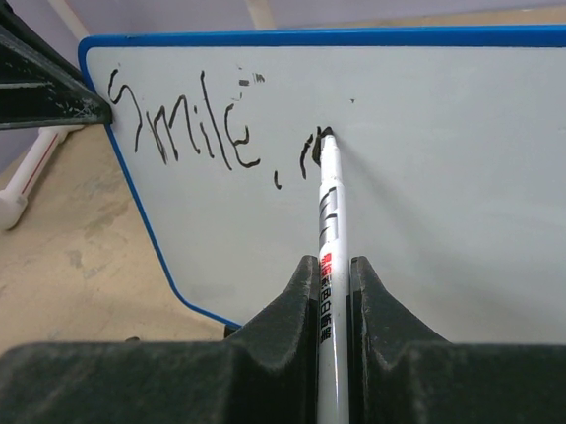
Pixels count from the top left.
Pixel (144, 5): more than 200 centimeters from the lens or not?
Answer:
no
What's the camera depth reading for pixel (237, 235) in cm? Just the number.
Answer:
27.5
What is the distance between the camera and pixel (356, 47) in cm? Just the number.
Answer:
16.8
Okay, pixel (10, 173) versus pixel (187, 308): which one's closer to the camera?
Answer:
pixel (187, 308)
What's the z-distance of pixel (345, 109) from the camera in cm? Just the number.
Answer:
18.6
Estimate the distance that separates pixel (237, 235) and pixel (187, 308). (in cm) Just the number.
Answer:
15.0
